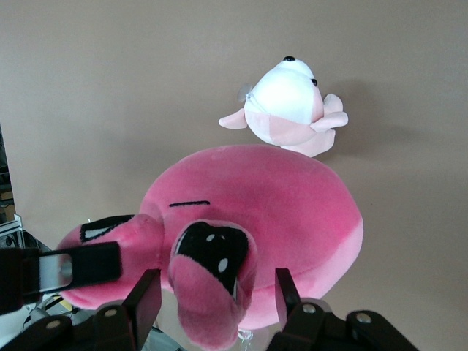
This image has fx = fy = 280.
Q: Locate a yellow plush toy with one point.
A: not found
